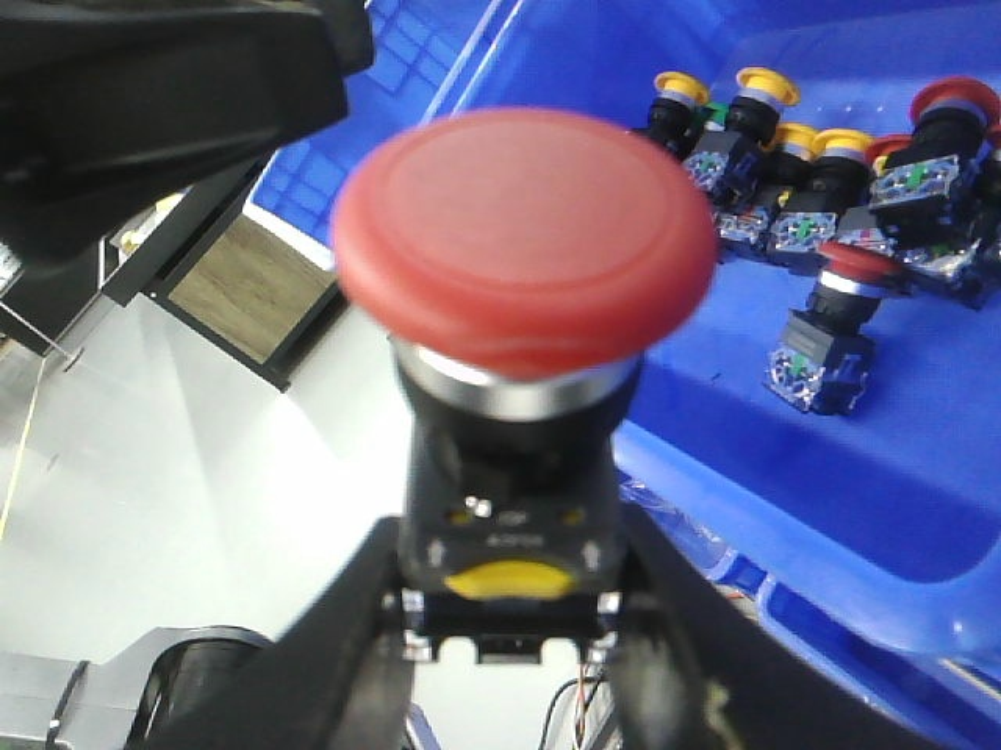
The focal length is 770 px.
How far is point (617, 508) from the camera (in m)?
0.098
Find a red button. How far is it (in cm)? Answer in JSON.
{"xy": [526, 242], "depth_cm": 7.5}
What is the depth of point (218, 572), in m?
2.392
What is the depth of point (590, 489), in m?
0.096
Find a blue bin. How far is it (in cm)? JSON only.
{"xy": [856, 522], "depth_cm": 35.0}
